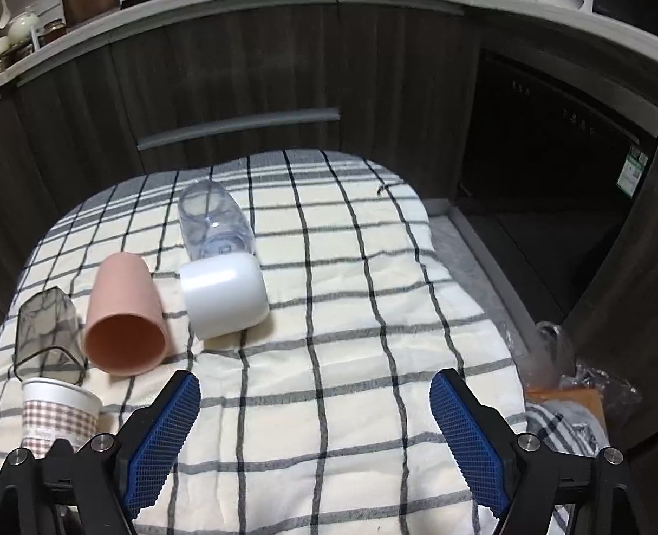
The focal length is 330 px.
1. Estimate the true distance between the plastic bag at x=553, y=351 and the spot at x=382, y=177. Round it.
approx. 0.50 m
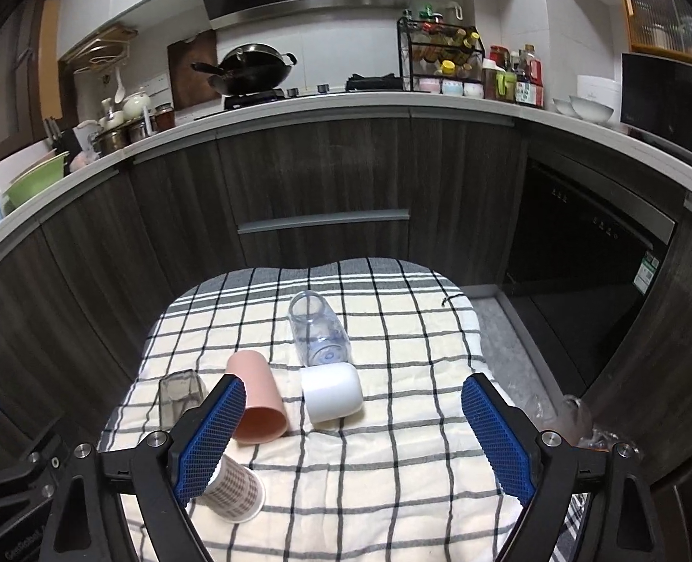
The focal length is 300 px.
2. Estimate the true distance between the pink cup at x=255, y=401 and the patterned paper cup at x=234, y=489. Round it.
approx. 0.10 m
